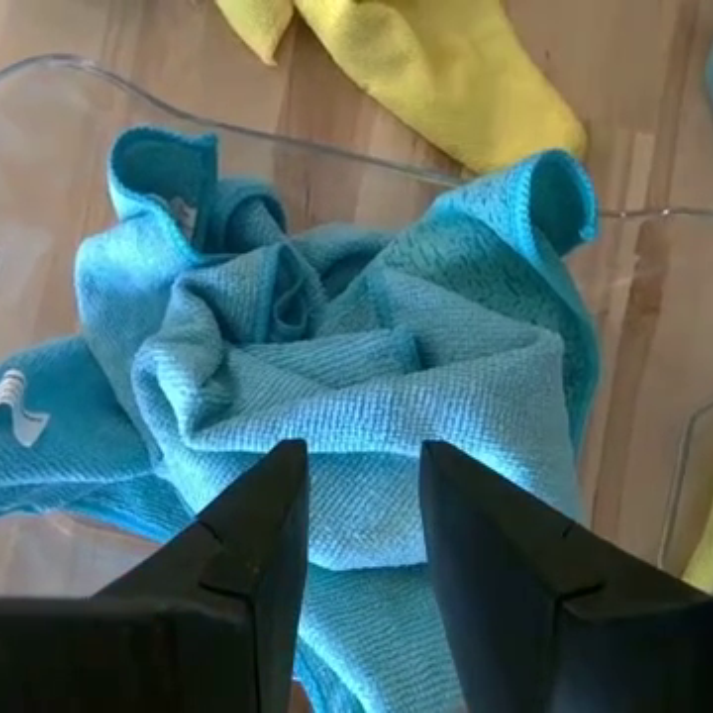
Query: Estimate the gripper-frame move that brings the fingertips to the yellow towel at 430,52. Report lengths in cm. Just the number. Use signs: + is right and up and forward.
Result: (+4.1, +8.8, +21.8)
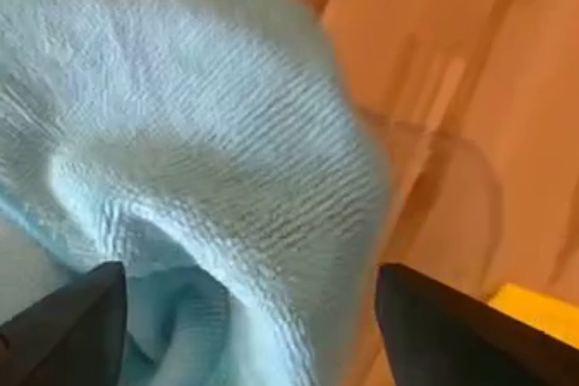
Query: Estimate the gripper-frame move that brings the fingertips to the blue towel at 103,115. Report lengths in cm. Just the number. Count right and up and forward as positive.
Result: (-4.6, +1.6, +9.1)
